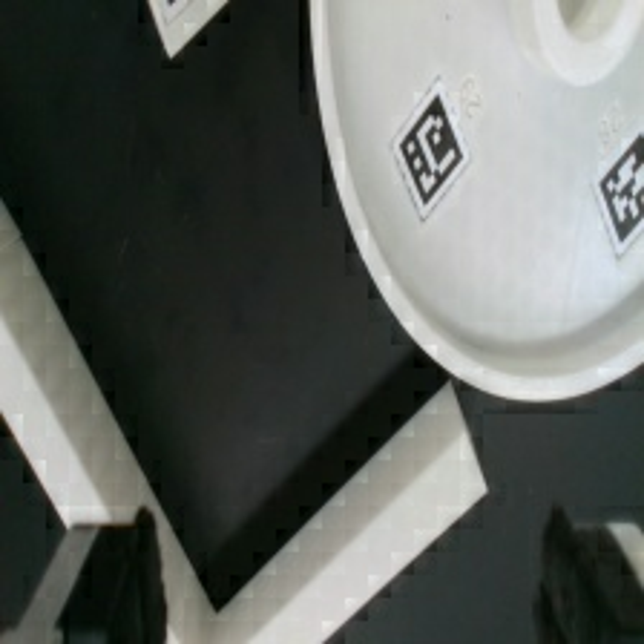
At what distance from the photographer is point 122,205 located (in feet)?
0.691

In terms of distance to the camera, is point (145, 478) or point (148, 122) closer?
point (148, 122)

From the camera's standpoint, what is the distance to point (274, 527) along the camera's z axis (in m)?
0.243

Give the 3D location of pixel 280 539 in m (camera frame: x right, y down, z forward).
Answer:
(-0.025, 0.067, 0.244)

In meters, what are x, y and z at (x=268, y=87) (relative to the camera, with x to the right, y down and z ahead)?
(-0.025, -0.056, 0.199)

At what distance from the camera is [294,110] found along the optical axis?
0.200 metres

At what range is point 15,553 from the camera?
25.0 centimetres

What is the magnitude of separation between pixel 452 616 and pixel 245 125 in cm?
18.4

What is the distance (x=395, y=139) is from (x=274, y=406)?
0.094 meters

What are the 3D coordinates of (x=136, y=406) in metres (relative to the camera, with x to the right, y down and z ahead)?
(-0.096, 0.026, 0.231)

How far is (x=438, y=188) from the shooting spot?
202mm

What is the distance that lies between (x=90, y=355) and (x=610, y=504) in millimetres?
268

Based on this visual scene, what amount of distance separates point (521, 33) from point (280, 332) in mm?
128

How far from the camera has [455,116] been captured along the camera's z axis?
195 mm

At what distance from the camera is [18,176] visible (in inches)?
8.25

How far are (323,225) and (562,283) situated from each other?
0.109 metres

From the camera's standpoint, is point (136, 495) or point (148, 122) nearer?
point (148, 122)

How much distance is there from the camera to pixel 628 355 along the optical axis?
200mm

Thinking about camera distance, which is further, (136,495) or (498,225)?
(136,495)

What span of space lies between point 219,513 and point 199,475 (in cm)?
1.6

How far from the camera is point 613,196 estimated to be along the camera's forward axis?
199mm
